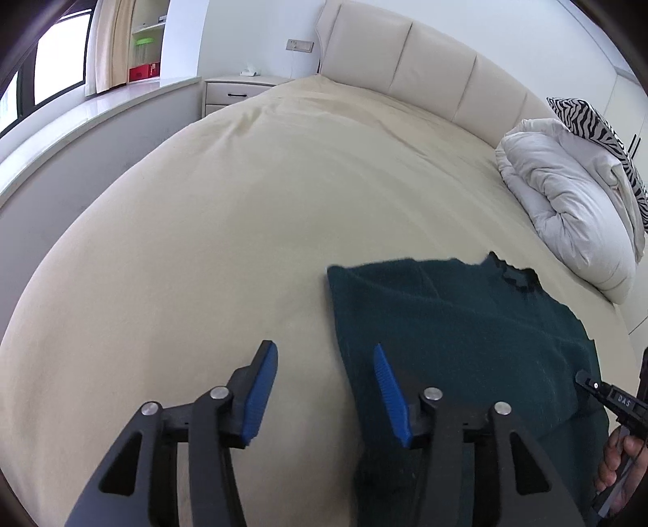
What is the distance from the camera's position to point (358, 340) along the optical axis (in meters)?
0.154

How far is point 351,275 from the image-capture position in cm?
18.4

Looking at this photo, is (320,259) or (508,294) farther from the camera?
(508,294)

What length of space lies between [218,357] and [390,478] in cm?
12.2

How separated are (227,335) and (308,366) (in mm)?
54

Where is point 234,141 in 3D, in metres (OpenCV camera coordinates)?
(-0.131, -0.205, 0.304)

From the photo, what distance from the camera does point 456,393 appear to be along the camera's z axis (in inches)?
5.57

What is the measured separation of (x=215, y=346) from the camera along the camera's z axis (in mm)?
137

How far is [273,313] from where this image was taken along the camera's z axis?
0.161 m

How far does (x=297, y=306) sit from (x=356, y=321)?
0.041 m

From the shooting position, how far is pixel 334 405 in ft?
0.436

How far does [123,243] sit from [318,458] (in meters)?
0.218

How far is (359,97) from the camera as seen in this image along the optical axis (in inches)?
34.68

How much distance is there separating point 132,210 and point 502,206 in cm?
70.1

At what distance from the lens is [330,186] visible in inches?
10.83

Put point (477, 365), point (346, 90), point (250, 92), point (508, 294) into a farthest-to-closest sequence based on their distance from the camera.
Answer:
point (250, 92)
point (346, 90)
point (508, 294)
point (477, 365)

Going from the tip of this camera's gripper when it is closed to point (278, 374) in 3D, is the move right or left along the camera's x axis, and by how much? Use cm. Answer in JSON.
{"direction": "left", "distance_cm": 2.7}

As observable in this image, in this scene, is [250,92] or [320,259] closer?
[320,259]

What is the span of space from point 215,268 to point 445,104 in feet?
5.433

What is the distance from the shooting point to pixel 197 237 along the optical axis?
18.4cm

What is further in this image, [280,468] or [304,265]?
[304,265]

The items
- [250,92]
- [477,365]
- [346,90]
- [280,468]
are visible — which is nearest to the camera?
[280,468]

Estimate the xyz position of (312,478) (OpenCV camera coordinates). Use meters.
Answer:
(-0.007, 0.105, 0.104)

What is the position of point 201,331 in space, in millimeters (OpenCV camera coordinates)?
(-76, 31, 140)

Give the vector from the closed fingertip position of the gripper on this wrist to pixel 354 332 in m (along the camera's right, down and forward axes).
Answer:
(0.020, -0.002, 0.026)

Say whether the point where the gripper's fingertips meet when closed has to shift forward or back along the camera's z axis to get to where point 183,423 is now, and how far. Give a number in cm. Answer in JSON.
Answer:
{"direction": "back", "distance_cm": 6.7}

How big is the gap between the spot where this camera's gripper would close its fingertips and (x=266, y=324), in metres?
0.045
